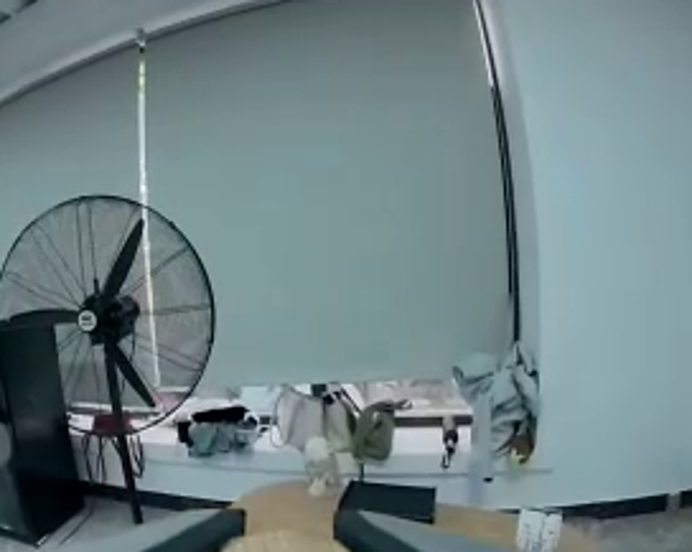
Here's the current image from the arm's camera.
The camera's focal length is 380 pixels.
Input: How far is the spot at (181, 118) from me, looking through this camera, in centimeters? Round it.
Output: Somewhere near 180 centimeters.
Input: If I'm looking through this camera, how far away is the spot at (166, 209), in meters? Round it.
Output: Roughly 1.81 meters.
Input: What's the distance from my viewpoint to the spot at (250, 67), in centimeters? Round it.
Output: 176 centimeters, roughly.
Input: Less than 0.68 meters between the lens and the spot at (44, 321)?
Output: No.
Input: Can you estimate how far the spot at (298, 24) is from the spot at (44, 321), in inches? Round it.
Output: Roughly 68 inches.
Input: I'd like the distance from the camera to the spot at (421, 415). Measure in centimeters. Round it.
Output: The camera is 177 centimeters from the spot at (421, 415).
